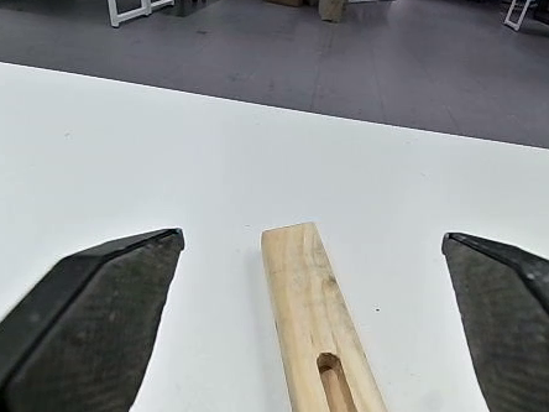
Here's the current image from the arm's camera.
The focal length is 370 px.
Prompt: Does the camera see the spot at (370, 196) at a greater distance than the spot at (312, 319)? Answer in JSON.
Response: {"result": true}

Prompt: what is distance of the spot at (136, 192) to the camera
(in m) Answer in JSON.
Response: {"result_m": 0.291}

Prompt: Is the gap between the camera and the spot at (114, 97) smaller than 0.18 m? Answer in JSON.
Response: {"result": false}

Prompt: Tell me the distance between the camera and the spot at (55, 160). (in m) Answer in JSON.
Response: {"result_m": 0.318}

Prompt: What's the depth to the spot at (83, 212) (m)? Answer in JSON.
Response: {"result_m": 0.269}

